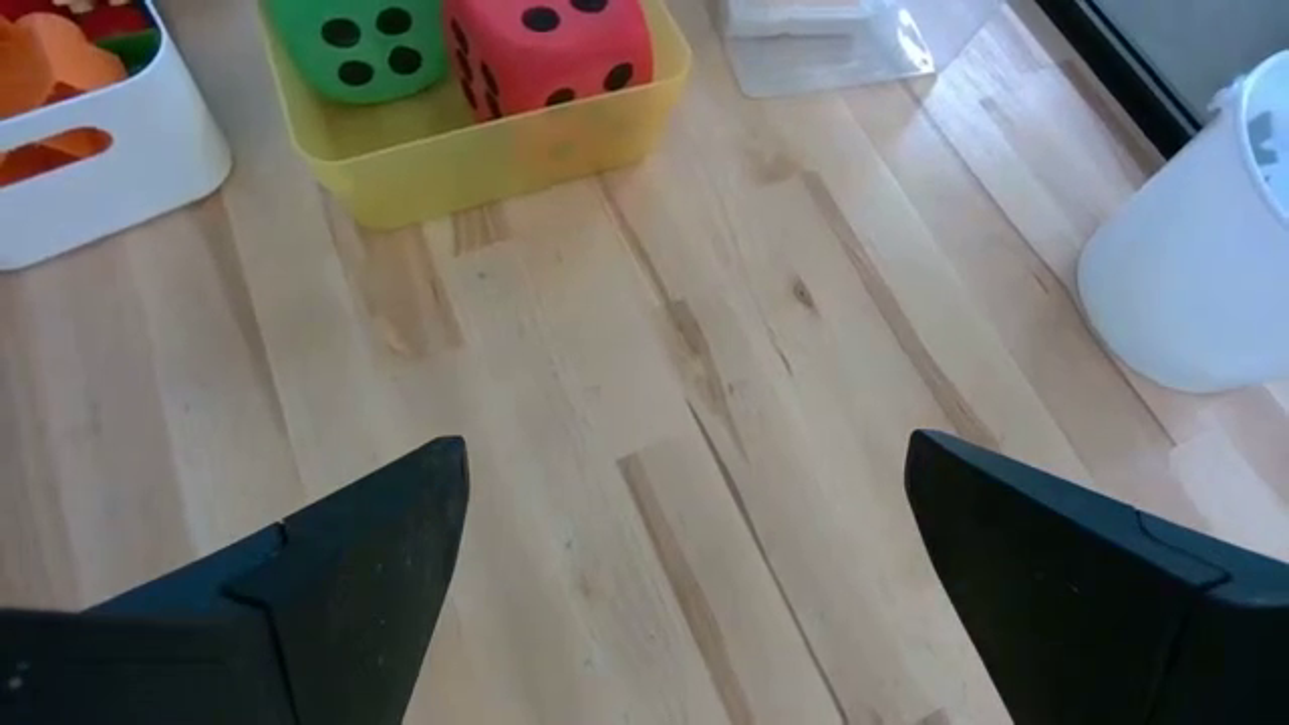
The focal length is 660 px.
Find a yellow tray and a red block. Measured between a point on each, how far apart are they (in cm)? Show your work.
Yellow tray: at (409, 162), depth ≈ 29.9 cm
Red block: at (544, 51), depth ≈ 28.8 cm
Offset in the image plane ≈ 7.8 cm
Depth offset = 29.9 − 28.8 = 1.1 cm
Distance = √(offset in the image plane² + depth offset²) = √(7.8² + 1.1²) = 7.9 cm
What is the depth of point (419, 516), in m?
0.087
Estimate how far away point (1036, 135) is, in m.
0.412
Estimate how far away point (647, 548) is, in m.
0.293
